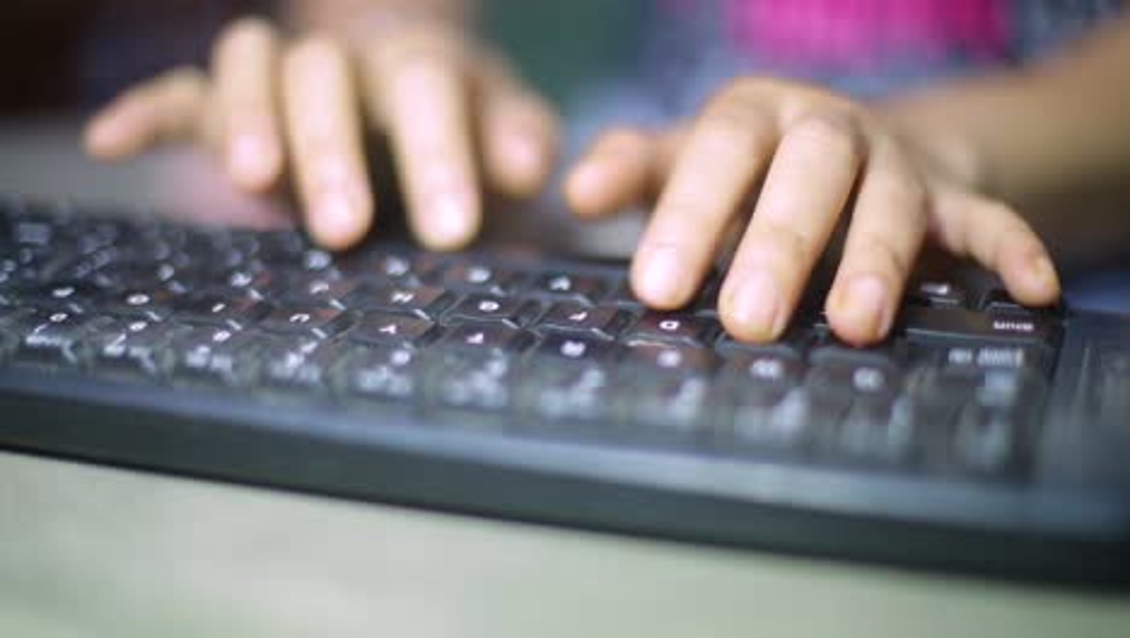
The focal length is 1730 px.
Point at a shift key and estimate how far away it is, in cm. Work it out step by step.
Position in the image: (976, 325)
Edges: (901, 320), (1056, 329)
Apparent size = √((1056 - 901)² + (329 - 320)²) = 155 px
Real size ≈ 4.3 cm
Distance from the camera = focal length × real size / apparent size = 1730 × 4.3 / 155 = 48.0 cm
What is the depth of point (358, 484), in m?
0.44
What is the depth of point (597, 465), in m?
0.42
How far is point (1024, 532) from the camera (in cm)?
39.6
